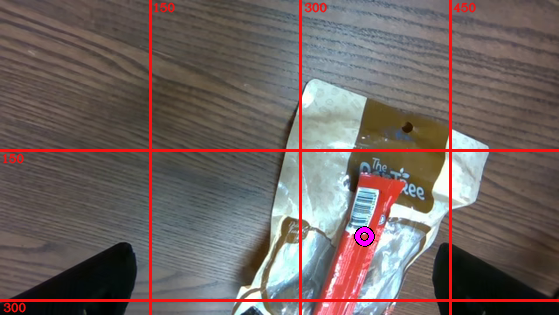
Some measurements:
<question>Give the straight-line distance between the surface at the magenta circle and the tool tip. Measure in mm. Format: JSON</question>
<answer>{"value_mm": 119}</answer>
